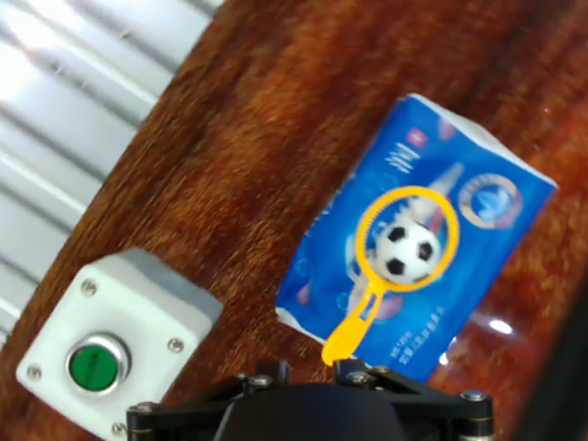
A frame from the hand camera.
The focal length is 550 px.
Give me the range from the camera to point x=263, y=330. Answer in a sentence. The depth is 36 cm.
Give me the direct distance from point x=115, y=347 to point x=263, y=330. Tell me briefly. Roughly 11 cm.
What's the camera depth reading for point x=22, y=232? Answer in a sentence. The depth is 36 cm.
